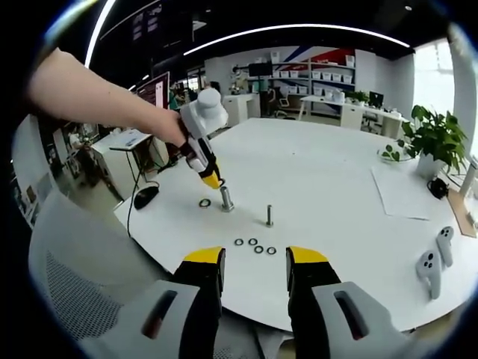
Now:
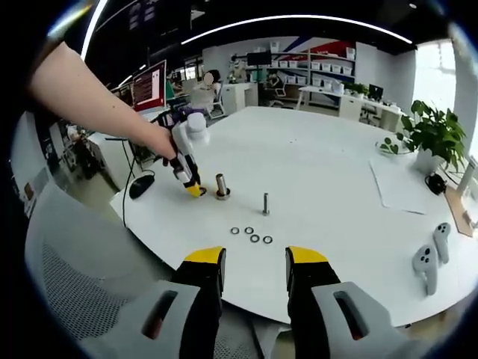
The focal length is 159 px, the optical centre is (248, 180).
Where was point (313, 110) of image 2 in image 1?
[315, 120]
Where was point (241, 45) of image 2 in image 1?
[242, 56]
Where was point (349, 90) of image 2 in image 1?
[350, 98]
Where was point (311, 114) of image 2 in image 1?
[313, 124]
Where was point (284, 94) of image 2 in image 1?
[287, 104]
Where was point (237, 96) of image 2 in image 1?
[240, 107]
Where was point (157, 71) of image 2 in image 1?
[161, 83]
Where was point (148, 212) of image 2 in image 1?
[152, 222]
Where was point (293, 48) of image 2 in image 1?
[293, 58]
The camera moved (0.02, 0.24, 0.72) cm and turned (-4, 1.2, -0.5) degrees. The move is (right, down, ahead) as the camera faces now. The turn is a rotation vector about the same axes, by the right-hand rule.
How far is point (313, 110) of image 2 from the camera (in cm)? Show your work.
In image 1: (315, 120)
Lens distortion: too large to triangulate
Estimated depth ≈ 421.2 cm
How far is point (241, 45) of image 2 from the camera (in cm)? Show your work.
In image 1: (242, 56)
Lens distortion: too large to triangulate
Estimated depth ≈ 444.9 cm
